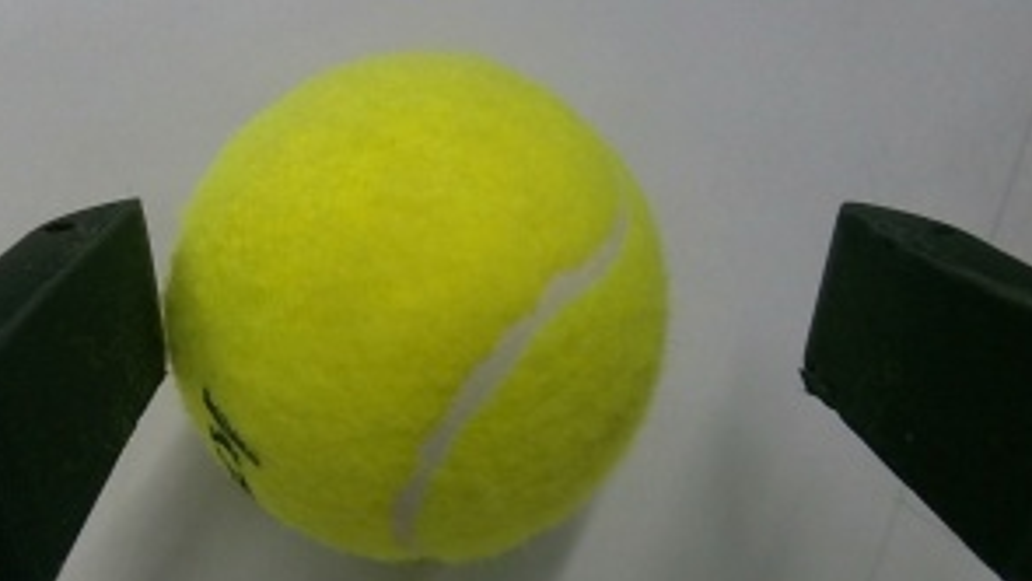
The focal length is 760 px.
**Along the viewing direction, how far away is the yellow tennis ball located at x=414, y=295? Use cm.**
7.4cm

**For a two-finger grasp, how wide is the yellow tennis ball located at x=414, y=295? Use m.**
0.055m

